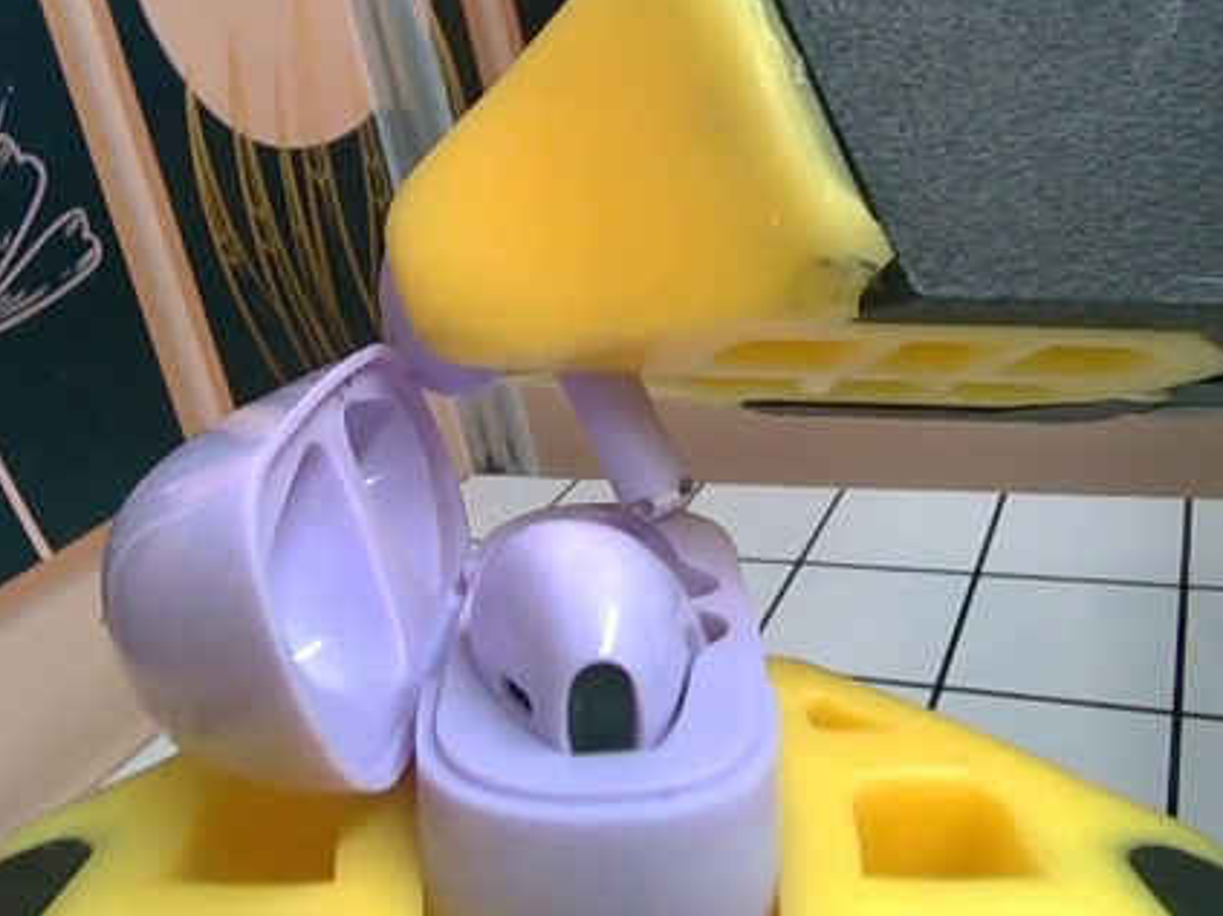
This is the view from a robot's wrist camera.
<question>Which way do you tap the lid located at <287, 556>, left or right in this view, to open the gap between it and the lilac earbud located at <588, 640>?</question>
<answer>Left.</answer>
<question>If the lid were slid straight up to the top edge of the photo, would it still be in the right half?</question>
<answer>No.</answer>
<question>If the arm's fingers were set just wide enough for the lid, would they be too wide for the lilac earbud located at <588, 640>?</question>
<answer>Yes.</answer>
